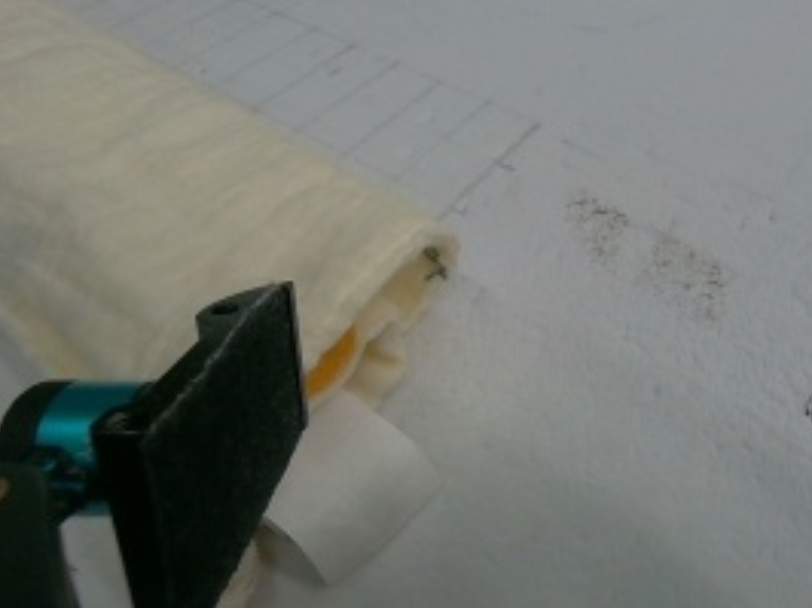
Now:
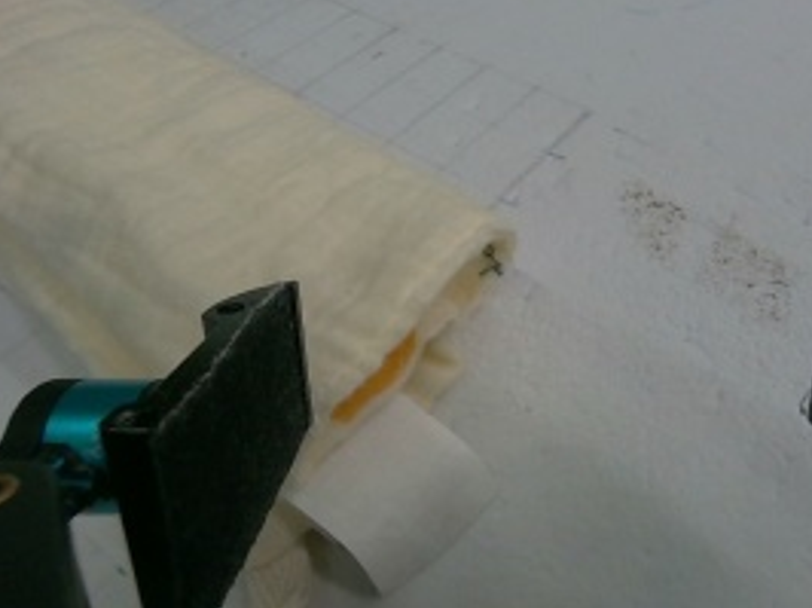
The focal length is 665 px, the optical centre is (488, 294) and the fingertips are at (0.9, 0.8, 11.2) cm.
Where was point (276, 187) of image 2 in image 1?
[225, 198]
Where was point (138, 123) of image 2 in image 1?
[94, 138]
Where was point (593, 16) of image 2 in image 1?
[544, 33]
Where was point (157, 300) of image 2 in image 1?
[105, 307]
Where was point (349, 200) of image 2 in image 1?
[295, 208]
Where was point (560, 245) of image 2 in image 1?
[506, 251]
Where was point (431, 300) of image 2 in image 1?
[367, 301]
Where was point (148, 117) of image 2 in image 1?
[105, 132]
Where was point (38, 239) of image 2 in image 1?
out of view
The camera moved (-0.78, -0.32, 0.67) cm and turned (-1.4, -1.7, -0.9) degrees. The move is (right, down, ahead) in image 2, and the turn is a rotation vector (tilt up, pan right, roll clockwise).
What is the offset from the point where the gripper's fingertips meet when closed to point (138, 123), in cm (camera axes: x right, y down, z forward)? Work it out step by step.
Match in image 1: (94, 138)
Lens distortion: small
With the camera's turn undone = (94, 138) rotated by (1.4, 1.7, 0.9) degrees = (120, 118)
Shift in x = 120 - 138 = -18 px
Pixels from centre = 120 - 488 = -368 px
Depth = (focal length · move right - pixels from centre · move ahead) / shift = (665 · (-0.78) - (-368) · 0.67) / (-18) = (-518.7 - (-246.56)) / (-18) = -272.14 / (-18) = 15.1 cm
Right of the camera = (x - centre x) · depth / focal length = (138 - 488) · 15.1 / 665 = -7.9 cm
Down from the camera = (y - centre y) · depth / focal length = (123 - 294) · 15.1 / 665 = -3.9 cm
Offset = (right, down, depth) - fingertips = (-7.9, -3.9, 15.1) - (0.9, 0.8, 11.2) = (-8.8, -4.7, 3.9) cm
Between the fingers? no
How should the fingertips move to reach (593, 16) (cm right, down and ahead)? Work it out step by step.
Match in image 1: (544, 33)
Lens distortion: small
With the camera's turn undone = (544, 33) rotated by (1.4, 1.7, 0.9) degrees = (569, 14)
Shift in x = 569 - 593 = -24 px
Pixels from centre = 569 - 488 = 81 px
Depth = (focal length · move right - pixels from centre · move ahead) / shift = (665 · (-0.78) - 81 · 0.67) / (-24) = (-518.7 - 54.27) / (-24) = -572.97 / (-24) = 23.9 cm
Right of the camera = (x - centre x) · depth / focal length = (593 - 488) · 23.9 / 665 = 3.8 cm
Down from the camera = (y - centre y) · depth / focal length = (16 - 294) · 23.9 / 665 = -10.0 cm
Offset = (right, down, depth) - fingertips = (3.8, -10.0, 23.9) - (0.9, 0.8, 11.2) = (2.9, -10.8, 12.7) cm
Between the fingers? no
